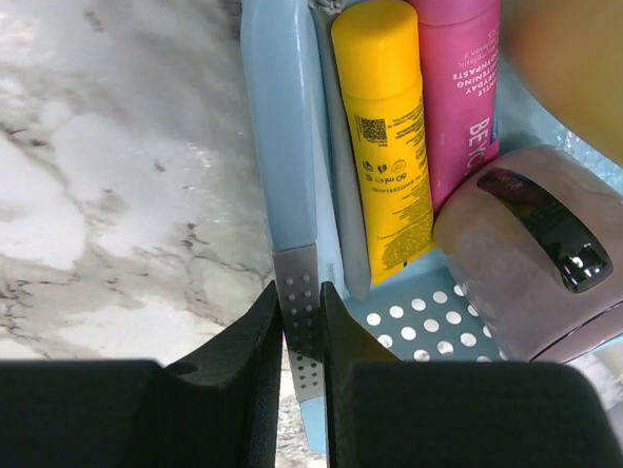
Q: How far away does the point at 55,234 sit from the point where this was shot, in cm? Just the number.
A: 17.1
Q: Which one is more distant from the lens: the point at 513,100 or the point at 409,57?
A: point at 513,100
Q: Ranking the point at 211,334 and the point at 162,111 by distance from the camera, which comes out farther?
A: point at 211,334
Q: How far from the point at 55,234 is the point at 208,4, in cm? Just the number.
A: 10.9
Q: how far away is the point at 208,4 from the camera in this shot
Measure in cm. Just the number.
A: 13.7
Q: How far is the point at 277,339 from where the picture was taken, in cm? Just the number.
A: 11.5
Q: How distant is the point at 162,111 from the point at 211,334, in cm? Just the number.
A: 13.6
